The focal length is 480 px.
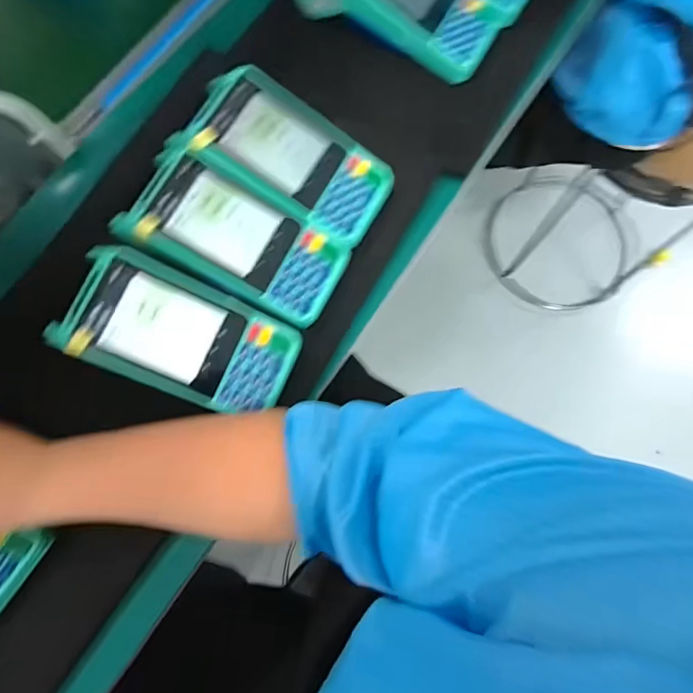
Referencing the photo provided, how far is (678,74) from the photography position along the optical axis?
1.872 ft

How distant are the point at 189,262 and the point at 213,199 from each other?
0.051m

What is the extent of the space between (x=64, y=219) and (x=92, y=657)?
1.097 feet

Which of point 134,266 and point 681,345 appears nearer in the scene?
point 134,266

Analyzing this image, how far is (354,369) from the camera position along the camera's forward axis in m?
0.726

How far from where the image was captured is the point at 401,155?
469 millimetres

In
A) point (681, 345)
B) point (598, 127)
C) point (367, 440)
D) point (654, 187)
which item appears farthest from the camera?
point (681, 345)

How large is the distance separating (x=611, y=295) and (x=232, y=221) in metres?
1.141

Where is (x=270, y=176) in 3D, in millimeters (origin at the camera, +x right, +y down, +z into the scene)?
(-58, -130, 369)

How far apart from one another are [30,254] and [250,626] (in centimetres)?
74.3

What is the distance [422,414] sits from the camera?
0.956ft

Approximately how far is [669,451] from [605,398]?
0.185m

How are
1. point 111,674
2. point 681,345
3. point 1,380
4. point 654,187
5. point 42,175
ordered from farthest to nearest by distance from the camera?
point 681,345 > point 654,187 > point 42,175 > point 1,380 > point 111,674

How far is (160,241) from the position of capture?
1.114 feet

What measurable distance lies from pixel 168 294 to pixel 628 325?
3.909 ft

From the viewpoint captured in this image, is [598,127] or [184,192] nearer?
[184,192]

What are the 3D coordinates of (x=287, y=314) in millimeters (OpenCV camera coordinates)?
(-44, -24, 359)

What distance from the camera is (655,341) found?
1168 mm

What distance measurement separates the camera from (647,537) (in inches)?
6.00

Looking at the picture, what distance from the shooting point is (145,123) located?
42.2 centimetres

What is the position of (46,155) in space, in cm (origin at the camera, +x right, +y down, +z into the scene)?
(-25.3, -16.2, 40.7)

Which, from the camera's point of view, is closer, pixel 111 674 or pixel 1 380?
pixel 111 674

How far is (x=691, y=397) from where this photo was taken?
1.132m
